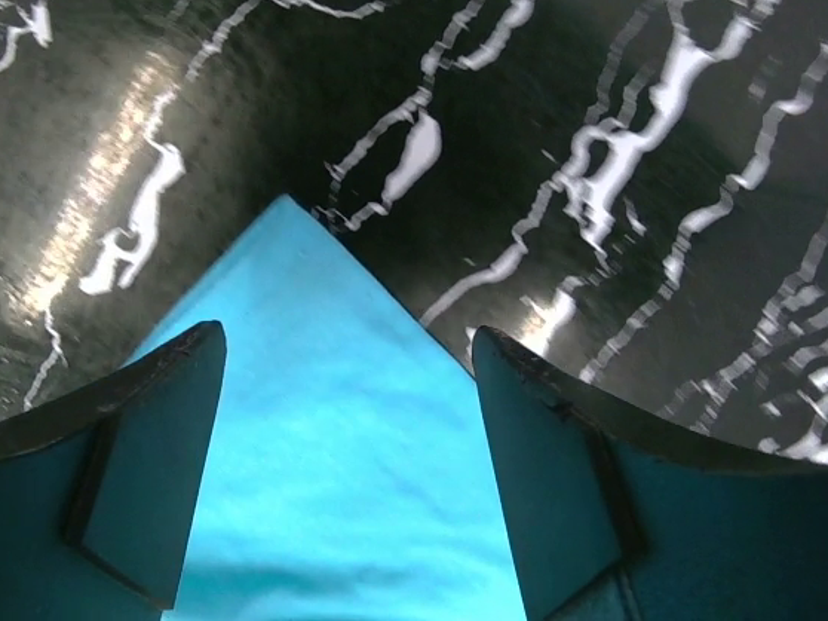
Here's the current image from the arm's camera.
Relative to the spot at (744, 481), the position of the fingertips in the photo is higher.
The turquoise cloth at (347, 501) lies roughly 8.1 centimetres from the fingertips.
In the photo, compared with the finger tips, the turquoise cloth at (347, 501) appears lower.
